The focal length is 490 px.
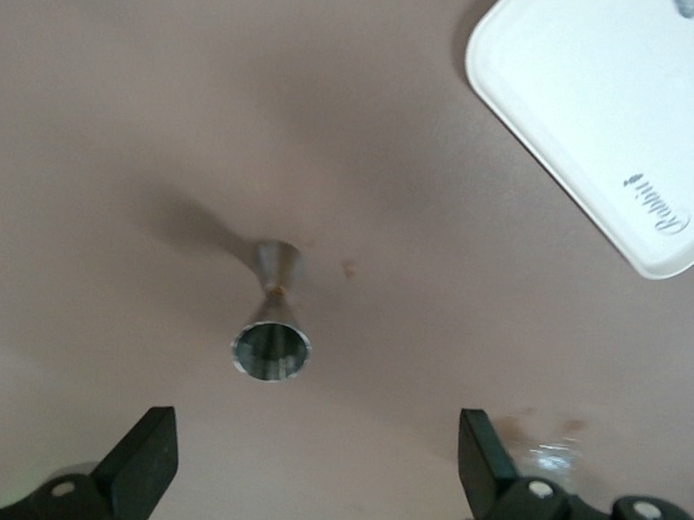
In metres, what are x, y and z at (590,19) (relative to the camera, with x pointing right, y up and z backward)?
(0.167, 0.165, -0.328)

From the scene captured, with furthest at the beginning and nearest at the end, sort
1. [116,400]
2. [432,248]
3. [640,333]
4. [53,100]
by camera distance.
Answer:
[640,333]
[116,400]
[432,248]
[53,100]

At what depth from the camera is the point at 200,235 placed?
379 mm

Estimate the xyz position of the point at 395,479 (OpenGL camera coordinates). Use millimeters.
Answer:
(58, -261, -576)

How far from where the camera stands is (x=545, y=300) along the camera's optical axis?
45.8 centimetres

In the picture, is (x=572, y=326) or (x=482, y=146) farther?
(x=572, y=326)

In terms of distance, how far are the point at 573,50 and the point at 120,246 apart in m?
0.365

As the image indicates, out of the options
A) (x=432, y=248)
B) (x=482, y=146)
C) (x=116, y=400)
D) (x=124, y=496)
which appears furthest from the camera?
(x=116, y=400)

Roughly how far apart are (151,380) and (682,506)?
74.9 centimetres

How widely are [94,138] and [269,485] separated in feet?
1.365

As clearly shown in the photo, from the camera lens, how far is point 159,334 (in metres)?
0.424

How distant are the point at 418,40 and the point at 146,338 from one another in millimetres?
327

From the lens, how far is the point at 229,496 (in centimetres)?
55.5

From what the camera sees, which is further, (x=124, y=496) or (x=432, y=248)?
(x=432, y=248)

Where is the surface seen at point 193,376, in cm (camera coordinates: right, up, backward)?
(-14.4, -10.9, -45.4)

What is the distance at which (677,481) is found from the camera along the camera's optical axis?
66.0 cm

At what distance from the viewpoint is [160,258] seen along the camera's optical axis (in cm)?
38.5

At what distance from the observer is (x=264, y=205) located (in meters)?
0.373

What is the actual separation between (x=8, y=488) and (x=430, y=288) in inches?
18.93

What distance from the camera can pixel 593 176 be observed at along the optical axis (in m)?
0.392

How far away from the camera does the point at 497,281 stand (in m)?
0.439

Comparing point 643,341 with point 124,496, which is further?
point 643,341

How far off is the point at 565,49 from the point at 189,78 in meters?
0.260
